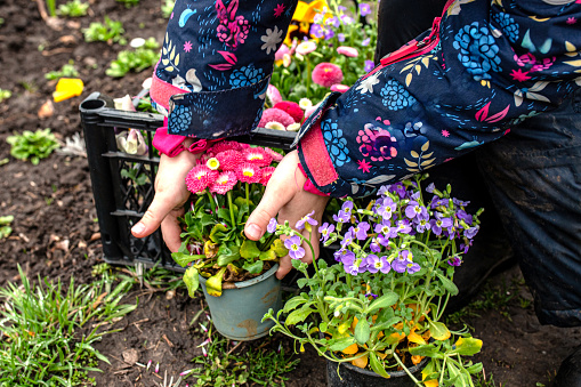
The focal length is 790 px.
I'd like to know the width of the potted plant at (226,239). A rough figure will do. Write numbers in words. Five inches.
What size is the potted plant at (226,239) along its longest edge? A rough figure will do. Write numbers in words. Nine inches.
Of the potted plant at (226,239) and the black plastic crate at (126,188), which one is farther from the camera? The black plastic crate.
